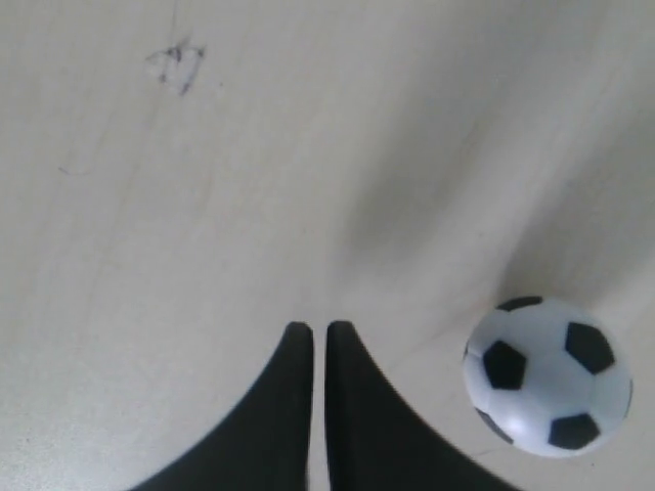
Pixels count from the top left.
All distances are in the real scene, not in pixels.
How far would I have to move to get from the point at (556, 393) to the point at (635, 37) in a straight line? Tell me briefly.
Roughly 7.7 cm.
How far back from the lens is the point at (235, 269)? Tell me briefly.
Around 12.8 cm.
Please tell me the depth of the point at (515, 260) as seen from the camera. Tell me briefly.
Approximately 12.7 cm.
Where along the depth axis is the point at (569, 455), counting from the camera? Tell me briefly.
It's about 10.8 cm away.
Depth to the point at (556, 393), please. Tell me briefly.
Its depth is about 10.2 cm.
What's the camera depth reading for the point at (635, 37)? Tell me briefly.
Approximately 10.9 cm.
